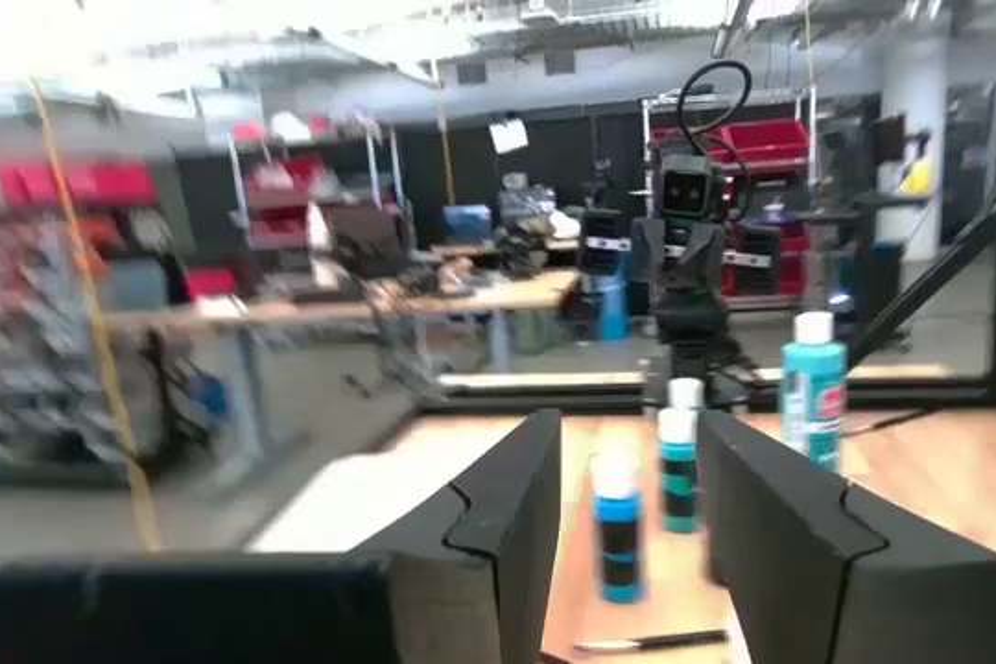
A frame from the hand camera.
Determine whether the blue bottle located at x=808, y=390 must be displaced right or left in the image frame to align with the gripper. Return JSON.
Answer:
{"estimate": "left"}
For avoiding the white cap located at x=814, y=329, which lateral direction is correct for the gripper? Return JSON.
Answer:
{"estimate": "left"}
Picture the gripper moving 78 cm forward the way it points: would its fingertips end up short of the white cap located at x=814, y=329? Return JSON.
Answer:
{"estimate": false}
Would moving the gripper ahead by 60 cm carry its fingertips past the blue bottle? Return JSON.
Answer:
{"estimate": true}
